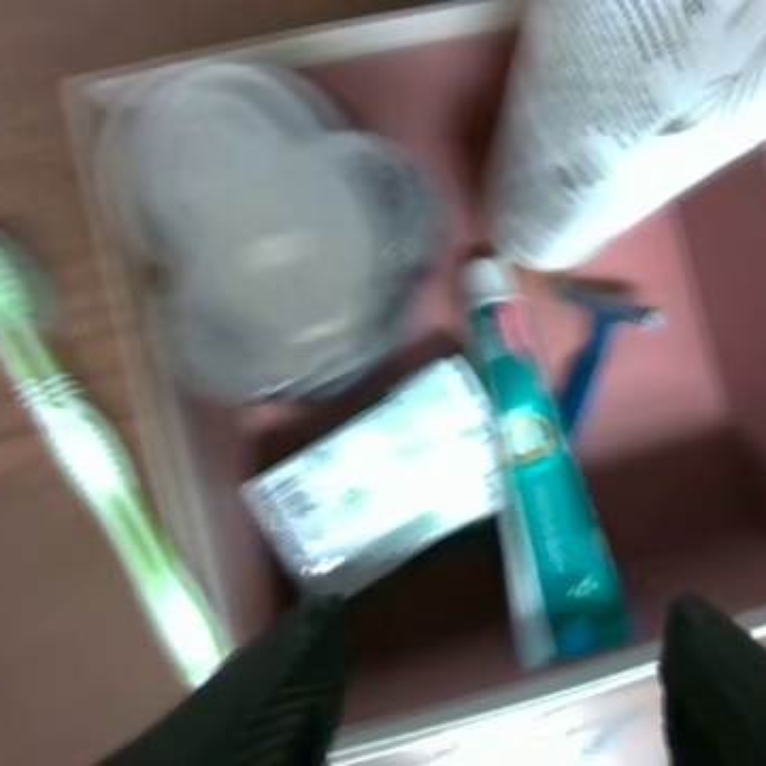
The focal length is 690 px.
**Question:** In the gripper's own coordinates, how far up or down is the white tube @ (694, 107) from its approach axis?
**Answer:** 6.3 centimetres up

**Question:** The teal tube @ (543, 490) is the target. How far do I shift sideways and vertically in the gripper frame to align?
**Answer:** 1.9 centimetres right, then 5.8 centimetres down

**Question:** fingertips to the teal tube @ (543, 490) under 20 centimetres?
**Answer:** yep

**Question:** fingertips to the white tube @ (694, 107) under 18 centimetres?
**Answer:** yep

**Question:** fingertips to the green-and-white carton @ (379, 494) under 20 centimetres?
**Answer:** yep

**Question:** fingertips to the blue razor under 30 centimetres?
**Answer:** yep

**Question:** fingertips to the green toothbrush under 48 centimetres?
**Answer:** yep

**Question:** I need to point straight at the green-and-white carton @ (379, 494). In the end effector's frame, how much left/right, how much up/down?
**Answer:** 3.7 centimetres left, then 7.1 centimetres down

